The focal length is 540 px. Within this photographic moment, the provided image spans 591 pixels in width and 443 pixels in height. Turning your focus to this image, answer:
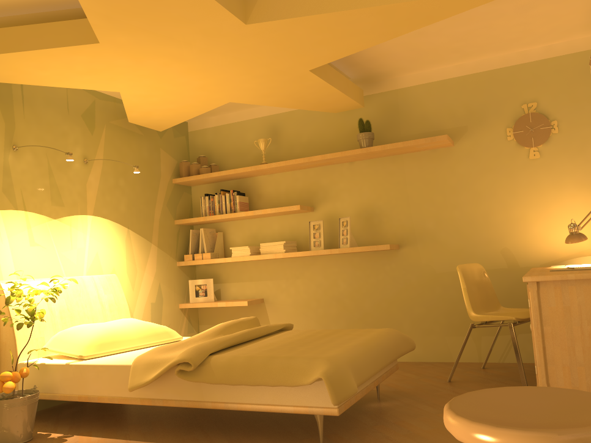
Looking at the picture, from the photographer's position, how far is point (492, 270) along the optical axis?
424 cm

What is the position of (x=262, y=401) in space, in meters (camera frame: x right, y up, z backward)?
(-0.16, -0.87, -2.60)

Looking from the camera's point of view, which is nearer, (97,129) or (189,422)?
(189,422)

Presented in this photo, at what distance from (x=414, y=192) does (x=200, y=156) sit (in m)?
2.11

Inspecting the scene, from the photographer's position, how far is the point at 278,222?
16.6 ft

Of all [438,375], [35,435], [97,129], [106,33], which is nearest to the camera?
[106,33]

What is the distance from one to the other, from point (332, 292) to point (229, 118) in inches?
78.1

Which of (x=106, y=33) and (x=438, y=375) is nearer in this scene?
(x=106, y=33)

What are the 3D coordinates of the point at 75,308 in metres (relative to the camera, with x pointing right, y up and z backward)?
(-1.56, -0.62, -3.85)

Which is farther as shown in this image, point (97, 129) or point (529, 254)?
point (97, 129)

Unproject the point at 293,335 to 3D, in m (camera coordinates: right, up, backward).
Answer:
(-0.01, -0.71, -3.36)

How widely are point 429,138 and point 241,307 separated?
2.36m

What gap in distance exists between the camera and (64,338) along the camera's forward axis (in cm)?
344

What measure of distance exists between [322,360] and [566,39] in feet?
10.4

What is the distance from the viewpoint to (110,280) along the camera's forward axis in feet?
14.0

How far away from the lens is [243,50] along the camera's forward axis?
3230mm

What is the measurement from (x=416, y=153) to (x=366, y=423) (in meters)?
2.43

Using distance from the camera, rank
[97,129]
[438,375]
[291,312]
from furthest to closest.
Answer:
[291,312], [97,129], [438,375]

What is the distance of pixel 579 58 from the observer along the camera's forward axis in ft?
13.3

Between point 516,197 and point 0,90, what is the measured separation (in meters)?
3.79

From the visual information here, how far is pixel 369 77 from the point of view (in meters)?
4.60

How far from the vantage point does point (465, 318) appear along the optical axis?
4.31 meters

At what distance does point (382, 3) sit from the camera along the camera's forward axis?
278 centimetres
